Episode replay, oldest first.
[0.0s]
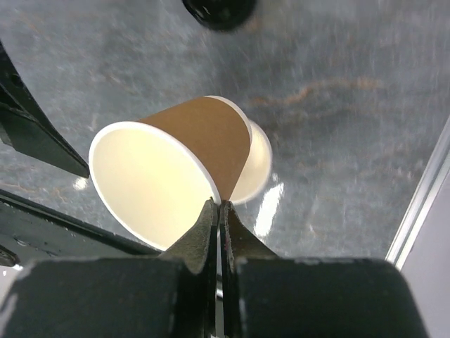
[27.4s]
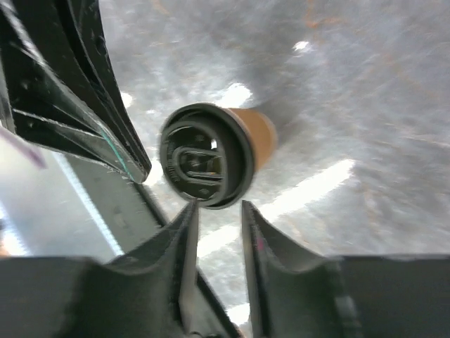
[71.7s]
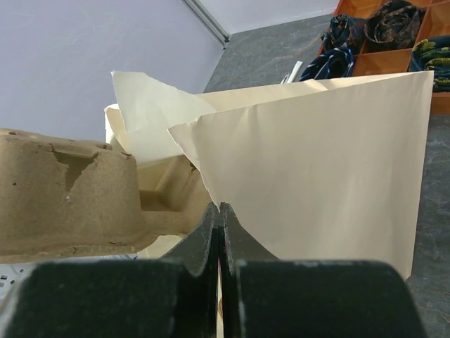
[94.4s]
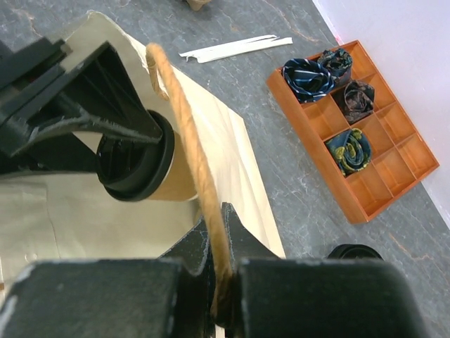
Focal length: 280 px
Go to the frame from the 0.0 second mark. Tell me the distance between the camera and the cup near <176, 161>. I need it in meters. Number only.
0.203
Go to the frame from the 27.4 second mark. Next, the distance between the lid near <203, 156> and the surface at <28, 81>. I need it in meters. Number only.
0.118
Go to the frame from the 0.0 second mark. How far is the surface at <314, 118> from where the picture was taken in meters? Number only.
0.371
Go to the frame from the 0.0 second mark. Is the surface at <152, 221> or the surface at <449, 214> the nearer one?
surface at <152, 221>
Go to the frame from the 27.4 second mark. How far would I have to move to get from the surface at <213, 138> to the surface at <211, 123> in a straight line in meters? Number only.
0.012
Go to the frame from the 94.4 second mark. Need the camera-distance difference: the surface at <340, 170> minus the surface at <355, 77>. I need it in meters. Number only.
-0.134
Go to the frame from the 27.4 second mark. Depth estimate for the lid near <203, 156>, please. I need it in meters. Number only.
0.214
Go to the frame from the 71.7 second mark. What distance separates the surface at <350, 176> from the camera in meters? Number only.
0.206
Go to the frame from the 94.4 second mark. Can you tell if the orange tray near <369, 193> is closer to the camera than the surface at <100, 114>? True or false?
False
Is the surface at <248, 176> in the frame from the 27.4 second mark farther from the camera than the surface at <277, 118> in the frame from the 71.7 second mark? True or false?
True
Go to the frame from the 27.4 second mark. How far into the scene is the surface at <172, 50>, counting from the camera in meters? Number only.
0.326
